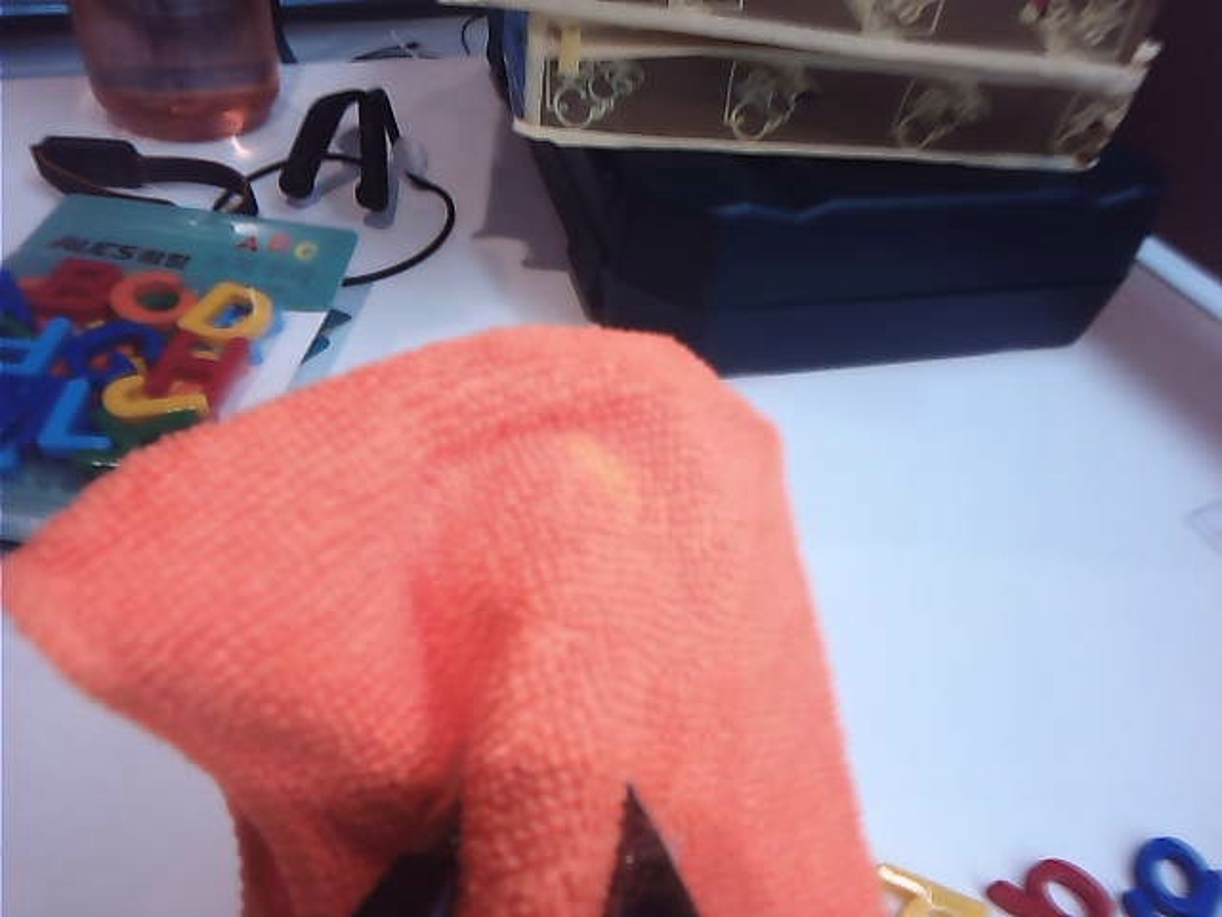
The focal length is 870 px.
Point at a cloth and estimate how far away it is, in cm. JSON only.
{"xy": [476, 629], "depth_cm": 9.2}
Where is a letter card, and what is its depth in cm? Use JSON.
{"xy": [134, 344], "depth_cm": 31.7}
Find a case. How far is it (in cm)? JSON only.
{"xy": [842, 266], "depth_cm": 37.1}
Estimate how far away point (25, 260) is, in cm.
34.7
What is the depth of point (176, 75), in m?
0.460
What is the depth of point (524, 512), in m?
0.098
